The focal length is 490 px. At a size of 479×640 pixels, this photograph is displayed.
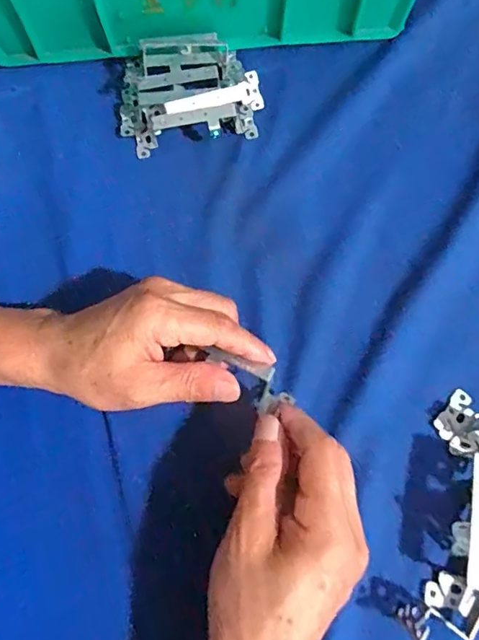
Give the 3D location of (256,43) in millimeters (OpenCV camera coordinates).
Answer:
(16, -260, 421)

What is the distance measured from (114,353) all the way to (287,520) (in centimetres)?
12.8

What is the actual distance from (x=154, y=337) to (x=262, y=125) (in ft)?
0.743

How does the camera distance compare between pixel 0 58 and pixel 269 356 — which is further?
pixel 0 58

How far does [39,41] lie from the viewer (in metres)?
0.391

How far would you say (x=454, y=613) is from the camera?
1.090 ft

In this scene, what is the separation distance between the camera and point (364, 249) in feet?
1.251

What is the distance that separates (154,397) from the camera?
30.0cm

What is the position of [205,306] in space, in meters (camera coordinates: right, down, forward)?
(-0.021, -0.011, 0.310)

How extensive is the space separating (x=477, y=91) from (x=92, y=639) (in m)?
0.499

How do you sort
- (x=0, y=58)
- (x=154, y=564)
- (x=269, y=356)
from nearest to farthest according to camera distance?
(x=269, y=356) → (x=154, y=564) → (x=0, y=58)

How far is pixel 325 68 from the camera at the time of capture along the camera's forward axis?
0.421m

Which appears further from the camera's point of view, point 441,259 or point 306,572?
point 441,259

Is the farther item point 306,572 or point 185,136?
point 185,136

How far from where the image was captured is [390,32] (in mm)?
419

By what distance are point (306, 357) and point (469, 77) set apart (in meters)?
0.291

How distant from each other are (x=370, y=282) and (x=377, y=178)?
3.61 inches

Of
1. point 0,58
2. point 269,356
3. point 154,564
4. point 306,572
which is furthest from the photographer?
point 0,58

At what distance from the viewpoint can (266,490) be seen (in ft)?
0.952

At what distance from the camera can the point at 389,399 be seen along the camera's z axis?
0.362 m

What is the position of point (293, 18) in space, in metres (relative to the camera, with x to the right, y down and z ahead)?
(0.049, -0.268, 0.395)

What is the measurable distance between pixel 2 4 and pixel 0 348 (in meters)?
0.275

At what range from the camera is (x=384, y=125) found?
406 millimetres
